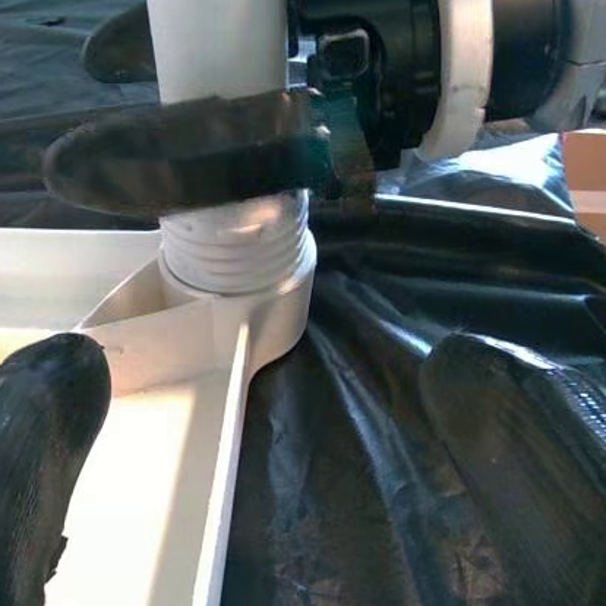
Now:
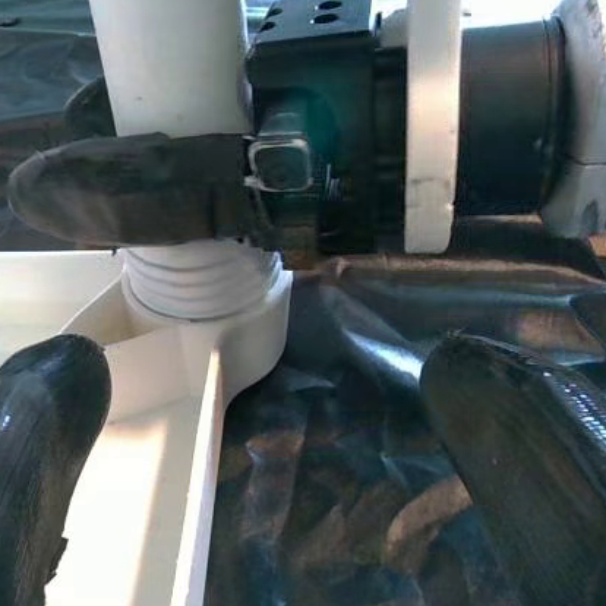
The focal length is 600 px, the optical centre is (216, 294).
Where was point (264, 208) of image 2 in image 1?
moved
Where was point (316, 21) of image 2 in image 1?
moved
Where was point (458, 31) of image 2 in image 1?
moved
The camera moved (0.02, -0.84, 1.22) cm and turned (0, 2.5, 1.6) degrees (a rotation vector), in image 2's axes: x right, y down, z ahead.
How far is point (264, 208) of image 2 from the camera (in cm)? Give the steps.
Match in image 1: it moved, so can't triangulate
Estimated depth ~ 13.3 cm
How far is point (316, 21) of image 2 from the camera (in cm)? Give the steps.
Match in image 1: it moved, so can't triangulate
Estimated depth ~ 12.7 cm
